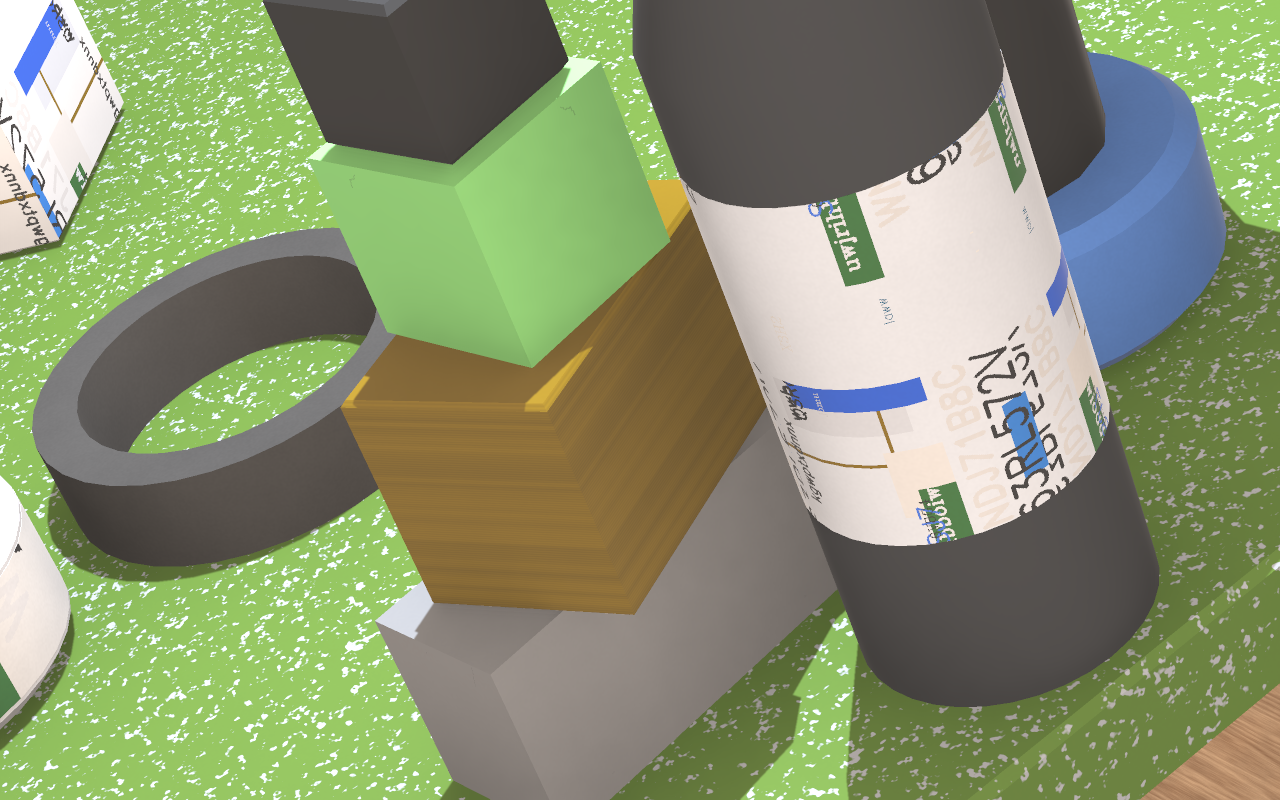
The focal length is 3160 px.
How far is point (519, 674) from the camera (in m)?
0.582
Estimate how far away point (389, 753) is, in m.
0.639
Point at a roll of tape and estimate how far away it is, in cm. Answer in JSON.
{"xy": [179, 350], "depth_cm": 78.0}
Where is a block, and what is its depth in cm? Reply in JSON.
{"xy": [566, 441], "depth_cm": 55.5}
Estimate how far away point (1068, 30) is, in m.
0.651
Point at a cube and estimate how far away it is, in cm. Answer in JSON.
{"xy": [502, 223], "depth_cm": 55.0}
